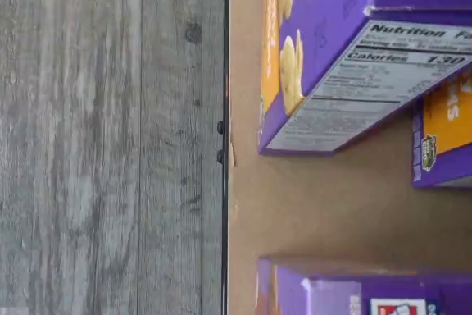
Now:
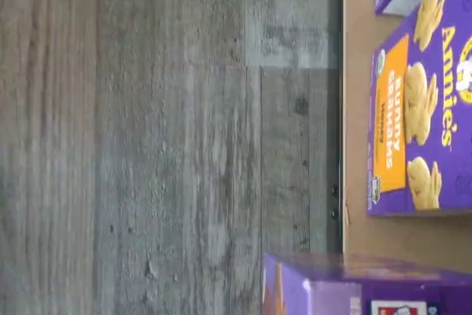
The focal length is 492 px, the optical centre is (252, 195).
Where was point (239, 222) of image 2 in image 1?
[111, 174]
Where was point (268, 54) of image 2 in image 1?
out of view
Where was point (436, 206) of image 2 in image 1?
[299, 94]
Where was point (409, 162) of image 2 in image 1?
[281, 53]
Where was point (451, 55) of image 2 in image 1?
out of view
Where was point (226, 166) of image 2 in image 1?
[94, 103]
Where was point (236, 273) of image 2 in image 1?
[105, 239]
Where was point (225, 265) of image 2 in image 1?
[91, 228]
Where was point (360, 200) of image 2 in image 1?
[250, 135]
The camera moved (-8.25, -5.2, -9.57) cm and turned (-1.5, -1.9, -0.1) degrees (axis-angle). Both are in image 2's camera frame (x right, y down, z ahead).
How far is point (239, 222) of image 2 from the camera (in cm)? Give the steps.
Match in image 1: (111, 174)
Lens distortion: small
Corrected for the turn = (111, 174) rotated by (1.5, 1.9, 0.1) degrees = (128, 161)
Shift in x = 128 − 239 = -111 px
Pixels from centre = 128 − 252 = -124 px
Depth = (focal length × move right − pixels from centre × move ahead) / shift = (492 × (-8.25) − (-124) × (-9.57)) / (-111) = (-4059 − 1186.68) / (-111) = -5245.68 / (-111) = 47.3 cm
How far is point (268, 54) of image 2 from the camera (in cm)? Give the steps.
Match in image 1: out of view, so can't triangulate
Depth ≈ 48.7 cm
